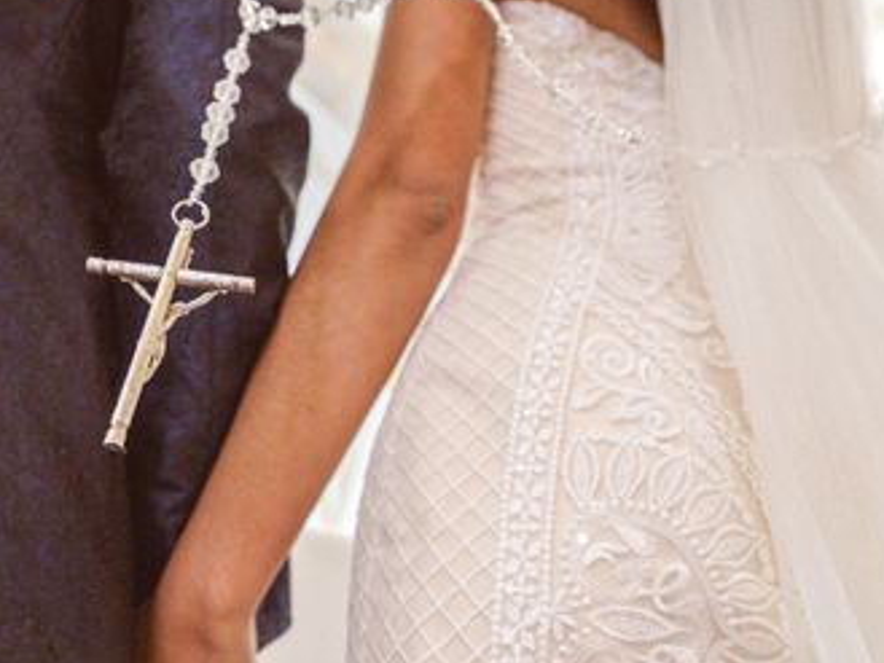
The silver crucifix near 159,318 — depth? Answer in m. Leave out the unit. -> 0.693
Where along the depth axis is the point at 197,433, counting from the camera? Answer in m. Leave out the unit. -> 0.794
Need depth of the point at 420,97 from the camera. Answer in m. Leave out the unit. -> 0.913
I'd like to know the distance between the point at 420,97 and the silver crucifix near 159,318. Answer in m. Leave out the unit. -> 0.291
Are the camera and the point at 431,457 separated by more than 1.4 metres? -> No
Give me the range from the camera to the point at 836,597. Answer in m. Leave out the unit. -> 0.724
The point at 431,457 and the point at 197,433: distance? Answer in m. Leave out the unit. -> 0.140
